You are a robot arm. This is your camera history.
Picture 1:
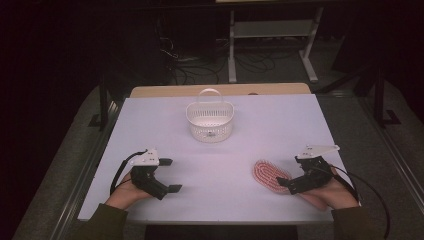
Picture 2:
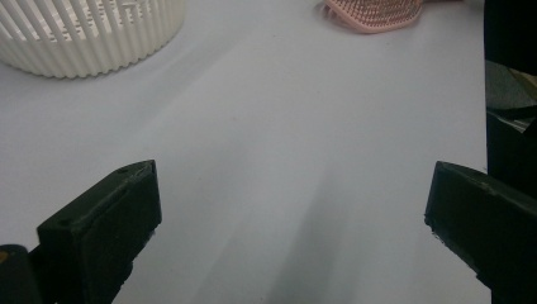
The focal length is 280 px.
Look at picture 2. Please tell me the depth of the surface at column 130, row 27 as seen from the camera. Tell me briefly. Looks like 18.4 centimeters.
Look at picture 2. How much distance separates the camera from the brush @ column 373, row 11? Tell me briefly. Around 28.8 centimeters.
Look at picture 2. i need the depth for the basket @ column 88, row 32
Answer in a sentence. It's about 16.8 centimeters away.
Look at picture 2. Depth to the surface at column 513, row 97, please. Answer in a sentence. I'd say 128.7 centimeters.
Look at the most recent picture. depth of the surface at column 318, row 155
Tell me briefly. About 18.1 centimeters from the camera.
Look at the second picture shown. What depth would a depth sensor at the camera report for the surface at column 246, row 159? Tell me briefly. 17.3 centimeters.
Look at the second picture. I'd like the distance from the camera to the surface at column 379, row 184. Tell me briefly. Depth: 17.4 centimeters.
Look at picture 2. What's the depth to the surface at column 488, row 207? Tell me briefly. About 6.5 centimeters from the camera.
